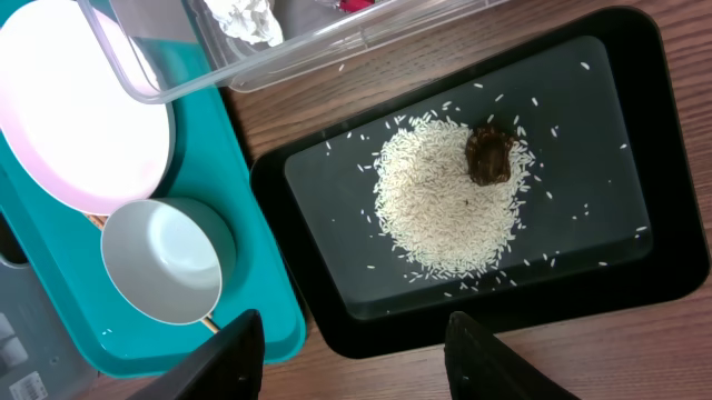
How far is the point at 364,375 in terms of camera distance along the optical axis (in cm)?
35.8

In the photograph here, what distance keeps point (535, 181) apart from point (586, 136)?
4.4 cm

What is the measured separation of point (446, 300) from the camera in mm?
309

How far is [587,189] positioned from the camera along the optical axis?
0.842 feet

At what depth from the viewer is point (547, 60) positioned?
0.781 ft

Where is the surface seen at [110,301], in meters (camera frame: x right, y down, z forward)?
(-0.277, 0.118, 0.409)

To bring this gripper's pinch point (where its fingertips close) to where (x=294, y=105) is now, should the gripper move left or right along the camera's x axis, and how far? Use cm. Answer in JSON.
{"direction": "left", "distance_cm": 4.7}

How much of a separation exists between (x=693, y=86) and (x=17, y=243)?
0.623 meters

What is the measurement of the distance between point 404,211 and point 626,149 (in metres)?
0.159

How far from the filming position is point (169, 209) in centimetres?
33.7

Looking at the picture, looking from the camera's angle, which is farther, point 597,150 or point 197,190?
point 197,190

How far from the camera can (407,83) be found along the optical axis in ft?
0.876

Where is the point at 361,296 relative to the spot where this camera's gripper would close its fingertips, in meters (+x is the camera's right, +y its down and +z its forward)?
(0.008, 0.054, 0.234)

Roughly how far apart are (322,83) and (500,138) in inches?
5.44

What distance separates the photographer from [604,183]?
9.97 inches

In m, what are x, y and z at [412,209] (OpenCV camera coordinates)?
(0.047, 0.009, 0.288)

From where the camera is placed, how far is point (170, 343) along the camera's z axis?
0.407 meters

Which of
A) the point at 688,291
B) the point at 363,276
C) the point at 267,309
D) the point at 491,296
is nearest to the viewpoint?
the point at 688,291

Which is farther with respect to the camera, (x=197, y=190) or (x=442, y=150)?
(x=197, y=190)

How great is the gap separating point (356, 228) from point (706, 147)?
0.248 metres

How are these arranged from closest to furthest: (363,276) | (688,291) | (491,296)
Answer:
(688,291)
(491,296)
(363,276)

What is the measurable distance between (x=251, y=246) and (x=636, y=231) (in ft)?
1.024

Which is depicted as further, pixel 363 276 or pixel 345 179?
pixel 363 276

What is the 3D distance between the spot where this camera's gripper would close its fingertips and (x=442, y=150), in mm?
200

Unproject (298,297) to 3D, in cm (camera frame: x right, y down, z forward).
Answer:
(-5.1, 9.3, 33.9)

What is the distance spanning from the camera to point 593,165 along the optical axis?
0.824ft

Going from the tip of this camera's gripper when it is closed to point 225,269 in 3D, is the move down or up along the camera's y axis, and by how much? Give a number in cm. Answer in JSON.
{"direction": "down", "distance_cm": 2.6}
